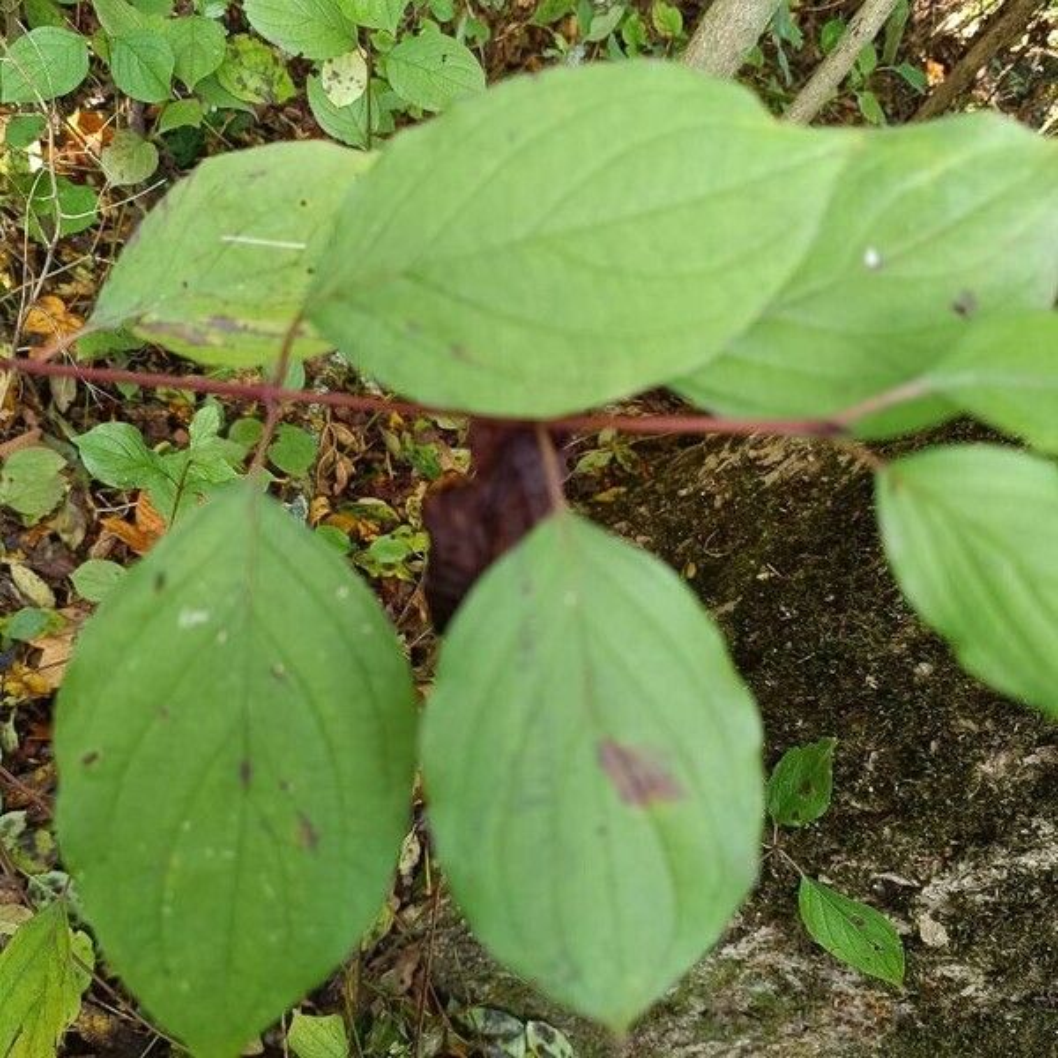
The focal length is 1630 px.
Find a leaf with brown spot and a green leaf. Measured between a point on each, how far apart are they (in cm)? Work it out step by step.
Leaf with brown spot: pixel (591, 767), depth ≈ 19.6 cm
Green leaf: pixel (235, 769), depth ≈ 21.6 cm
Offset across the image ≈ 4.6 cm
Depth offset = 21.6 − 19.6 = 2.0 cm
Total distance = √(offset across the image² + depth offset²) = √(4.6² + 2.0²) = 5.0 cm
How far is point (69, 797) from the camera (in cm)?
21.5
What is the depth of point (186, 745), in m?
0.216
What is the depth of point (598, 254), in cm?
20.1
